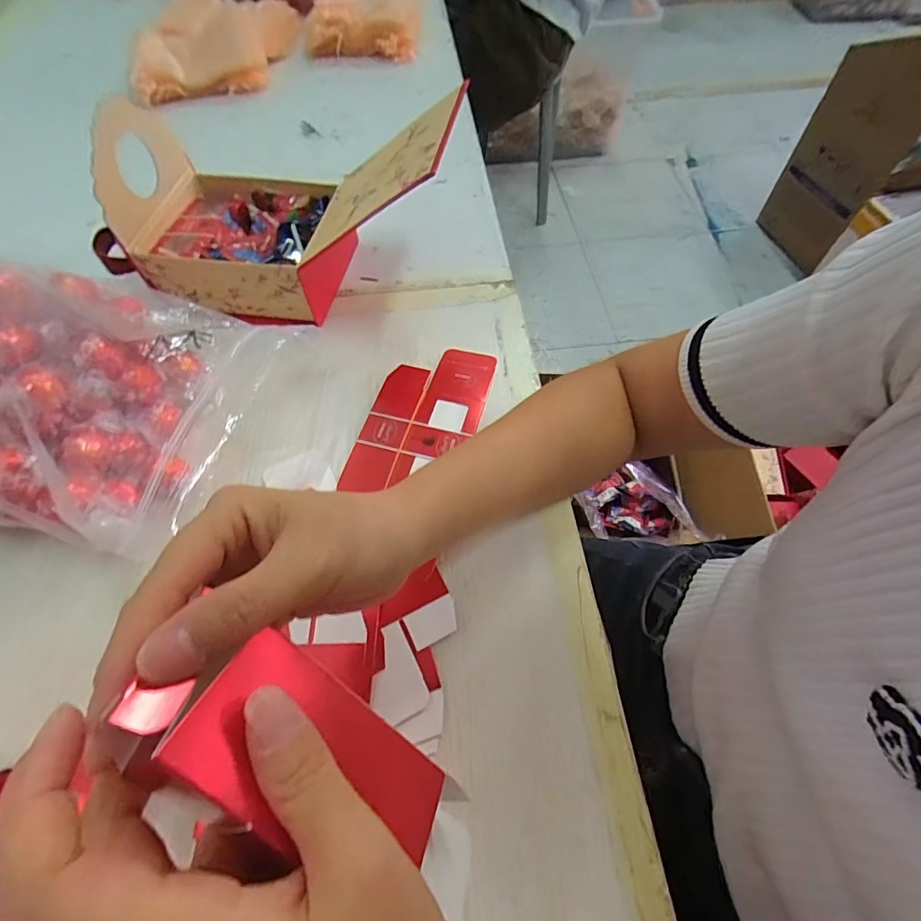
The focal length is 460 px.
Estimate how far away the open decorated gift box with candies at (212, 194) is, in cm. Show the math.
Endpoints: (91, 168), (445, 152)
True size ~ 27.8 cm
Size in pixels = sqrt((445 - 91)**2 + (168 - 152)**2) = 354 px
Distance = focal length * true size / size in pixels = 460 * 27.8 / 354 = 36.1 cm
